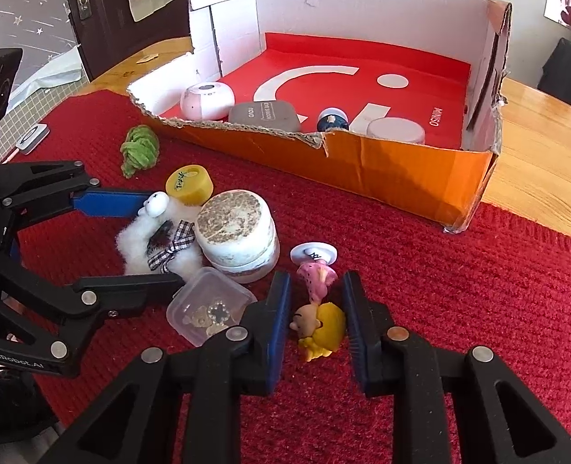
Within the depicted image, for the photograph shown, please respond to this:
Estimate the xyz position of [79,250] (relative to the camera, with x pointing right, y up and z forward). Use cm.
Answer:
(-14.5, -1.6, 15.9)

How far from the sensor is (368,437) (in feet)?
0.278

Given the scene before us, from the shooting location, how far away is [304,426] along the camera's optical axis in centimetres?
9.1

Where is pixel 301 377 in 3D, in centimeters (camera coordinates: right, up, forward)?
(0.5, -5.9, 10.4)

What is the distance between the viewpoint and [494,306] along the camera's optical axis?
103 millimetres

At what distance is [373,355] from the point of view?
0.235 ft

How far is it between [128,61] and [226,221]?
1.975 ft

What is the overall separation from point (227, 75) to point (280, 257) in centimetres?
24.8

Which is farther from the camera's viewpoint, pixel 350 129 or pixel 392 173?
pixel 350 129

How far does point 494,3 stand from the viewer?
11.3 cm

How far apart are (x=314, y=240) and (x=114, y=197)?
0.120 m

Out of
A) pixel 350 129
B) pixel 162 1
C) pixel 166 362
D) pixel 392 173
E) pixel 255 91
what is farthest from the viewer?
pixel 162 1

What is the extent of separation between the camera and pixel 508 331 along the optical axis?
0.096 metres

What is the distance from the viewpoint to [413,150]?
0.099 meters

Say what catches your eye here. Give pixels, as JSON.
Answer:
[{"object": "wooden table", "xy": [558, 172]}]

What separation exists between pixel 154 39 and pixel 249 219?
1.572 m

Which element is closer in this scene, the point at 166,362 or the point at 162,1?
the point at 166,362

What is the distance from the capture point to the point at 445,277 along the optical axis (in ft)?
0.384
